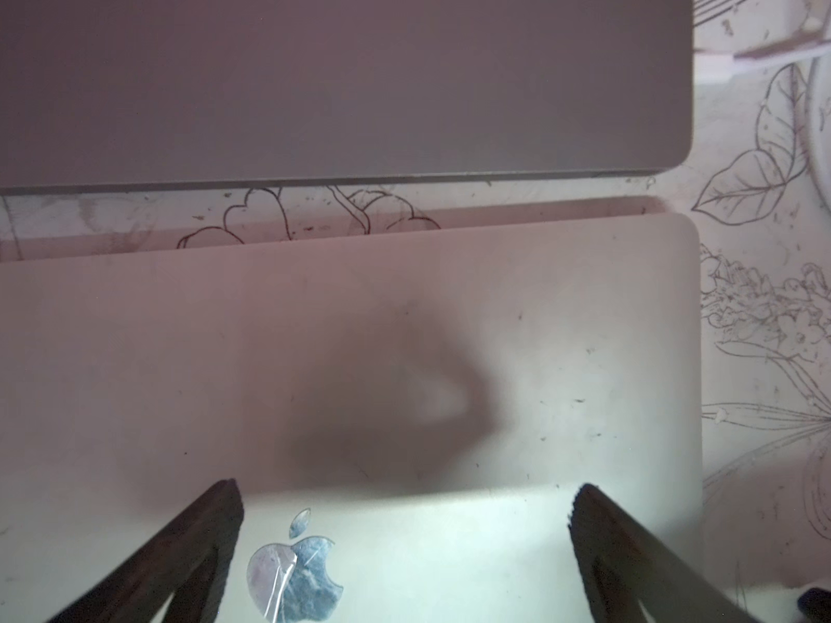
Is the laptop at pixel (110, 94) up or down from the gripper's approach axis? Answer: up
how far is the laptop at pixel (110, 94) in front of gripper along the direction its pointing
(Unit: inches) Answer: 2.4
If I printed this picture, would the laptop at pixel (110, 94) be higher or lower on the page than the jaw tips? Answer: higher
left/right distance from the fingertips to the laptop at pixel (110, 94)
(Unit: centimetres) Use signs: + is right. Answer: -9.1
